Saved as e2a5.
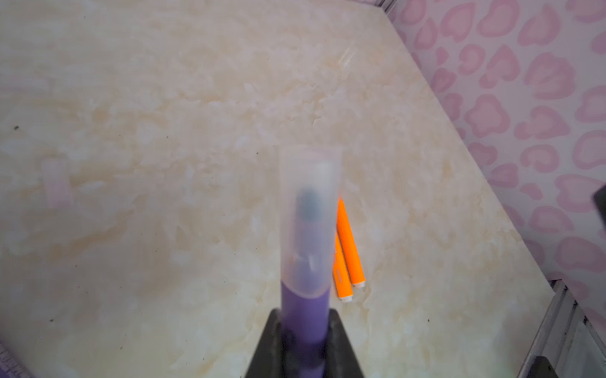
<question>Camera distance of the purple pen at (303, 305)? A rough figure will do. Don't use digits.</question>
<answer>Seven centimetres</answer>
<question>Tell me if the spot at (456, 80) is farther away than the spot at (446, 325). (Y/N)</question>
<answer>Y</answer>
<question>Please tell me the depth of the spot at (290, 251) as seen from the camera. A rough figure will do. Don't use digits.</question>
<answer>Seven centimetres</answer>
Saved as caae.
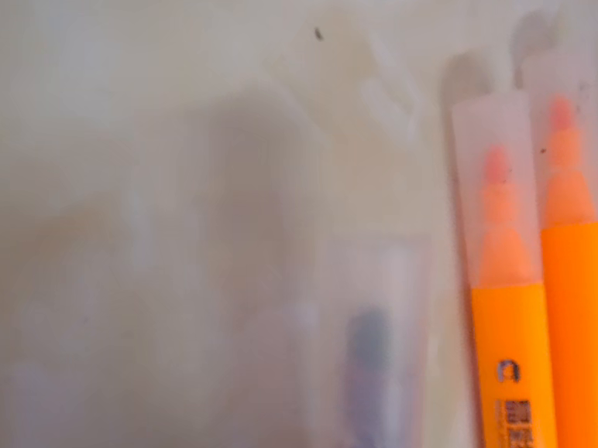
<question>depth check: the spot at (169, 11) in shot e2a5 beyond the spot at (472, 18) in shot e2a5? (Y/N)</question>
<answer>N</answer>
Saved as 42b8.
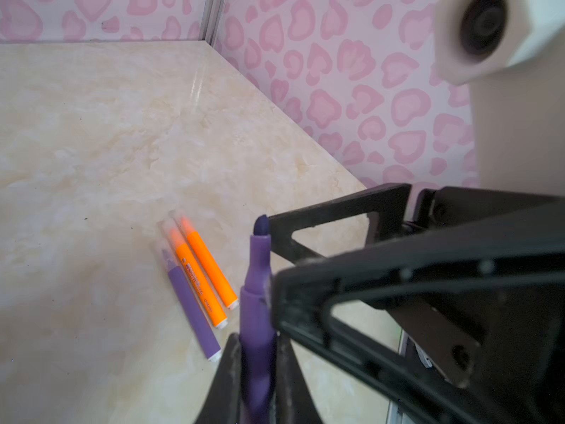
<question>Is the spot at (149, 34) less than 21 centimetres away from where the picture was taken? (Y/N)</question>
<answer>N</answer>
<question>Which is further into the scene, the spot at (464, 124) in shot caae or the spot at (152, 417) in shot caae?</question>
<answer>The spot at (464, 124) in shot caae</answer>
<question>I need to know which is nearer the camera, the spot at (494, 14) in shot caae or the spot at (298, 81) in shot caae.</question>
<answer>The spot at (298, 81) in shot caae</answer>
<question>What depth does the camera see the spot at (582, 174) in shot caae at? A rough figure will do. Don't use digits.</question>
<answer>Eleven centimetres</answer>
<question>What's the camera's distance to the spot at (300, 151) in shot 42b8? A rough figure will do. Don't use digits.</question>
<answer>Fifty-four centimetres</answer>
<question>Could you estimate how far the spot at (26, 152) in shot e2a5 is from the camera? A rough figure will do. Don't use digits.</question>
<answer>Twenty centimetres</answer>
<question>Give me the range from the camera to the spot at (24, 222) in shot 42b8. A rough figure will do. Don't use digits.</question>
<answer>Twenty-one centimetres</answer>
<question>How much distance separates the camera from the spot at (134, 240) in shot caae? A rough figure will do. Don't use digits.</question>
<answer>Eight centimetres</answer>
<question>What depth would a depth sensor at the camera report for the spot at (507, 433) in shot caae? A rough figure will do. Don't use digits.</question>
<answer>Ten centimetres</answer>
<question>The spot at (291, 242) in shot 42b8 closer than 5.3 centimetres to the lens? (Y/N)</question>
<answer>N</answer>
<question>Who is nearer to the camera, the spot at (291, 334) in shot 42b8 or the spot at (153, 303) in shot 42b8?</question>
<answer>The spot at (291, 334) in shot 42b8</answer>
